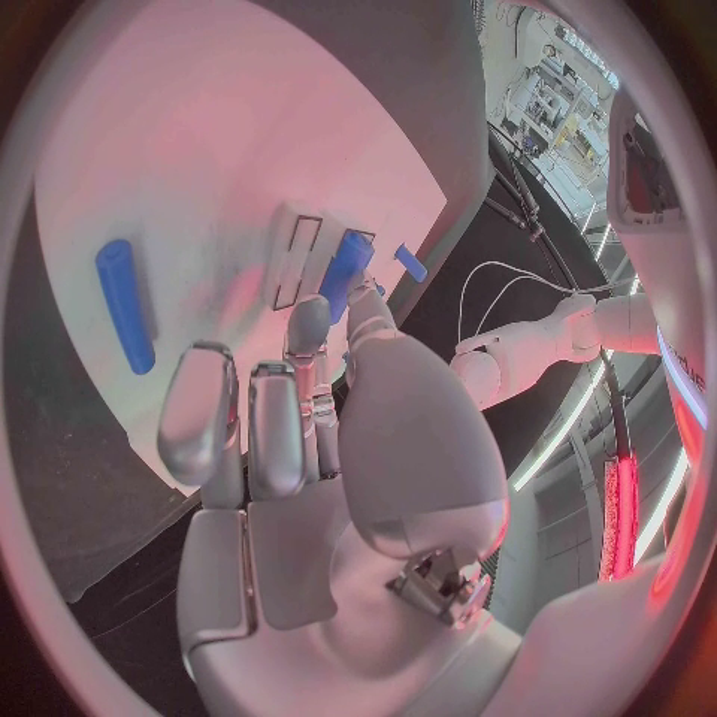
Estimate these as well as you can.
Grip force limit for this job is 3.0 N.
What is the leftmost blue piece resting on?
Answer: It's lying on the white, pink-tinted surface.
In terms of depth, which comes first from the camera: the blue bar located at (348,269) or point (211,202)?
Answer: Looks like point (211,202).
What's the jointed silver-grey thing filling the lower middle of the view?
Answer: It's a robot hand with several fingers and a large thumb.
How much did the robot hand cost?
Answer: I can't tell the price of the hand from a photo.
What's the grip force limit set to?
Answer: 3.0 N
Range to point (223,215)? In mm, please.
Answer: Somewhere near 71 millimetres.
